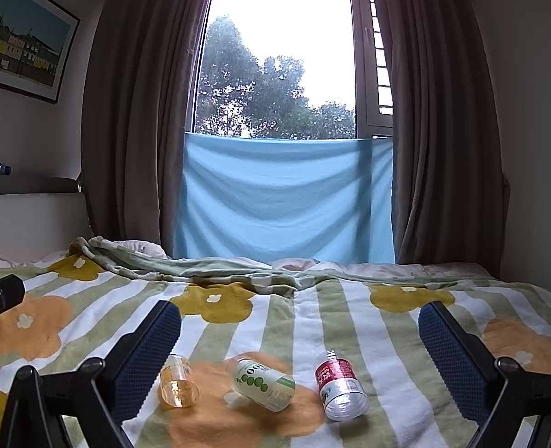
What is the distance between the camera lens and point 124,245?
3.255 feet

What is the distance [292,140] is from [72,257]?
3.611 feet

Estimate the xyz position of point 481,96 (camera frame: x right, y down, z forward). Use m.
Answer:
(1.012, -0.645, 1.025)

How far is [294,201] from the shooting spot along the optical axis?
135.0 centimetres

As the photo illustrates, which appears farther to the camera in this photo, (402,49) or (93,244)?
(402,49)

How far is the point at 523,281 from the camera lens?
860 mm

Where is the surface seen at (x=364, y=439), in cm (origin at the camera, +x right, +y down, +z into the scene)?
(11.2, 29.1, 28.4)

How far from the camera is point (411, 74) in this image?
107.5cm

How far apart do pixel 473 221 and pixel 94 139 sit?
1912 mm

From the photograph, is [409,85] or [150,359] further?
[409,85]

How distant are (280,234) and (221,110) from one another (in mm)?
706

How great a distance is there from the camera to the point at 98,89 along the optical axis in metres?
1.144

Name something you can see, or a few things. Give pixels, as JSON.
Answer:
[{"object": "red-labelled clear bottle", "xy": [342, 383]}]

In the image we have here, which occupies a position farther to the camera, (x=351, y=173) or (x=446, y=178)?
(x=351, y=173)

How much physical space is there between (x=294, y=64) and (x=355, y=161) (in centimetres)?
61.4

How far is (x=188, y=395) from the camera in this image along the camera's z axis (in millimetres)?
387

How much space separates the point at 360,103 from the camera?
1298 millimetres

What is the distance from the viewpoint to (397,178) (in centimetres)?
118.6
